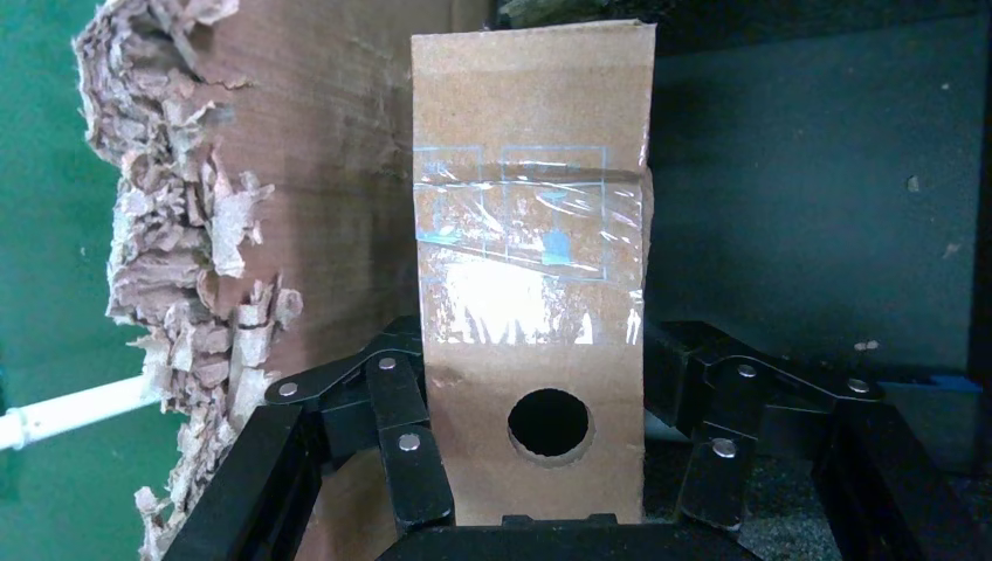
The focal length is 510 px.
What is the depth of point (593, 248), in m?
0.119
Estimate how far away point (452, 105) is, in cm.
11.8
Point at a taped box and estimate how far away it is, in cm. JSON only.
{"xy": [531, 98], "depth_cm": 11.6}
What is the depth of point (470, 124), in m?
0.118
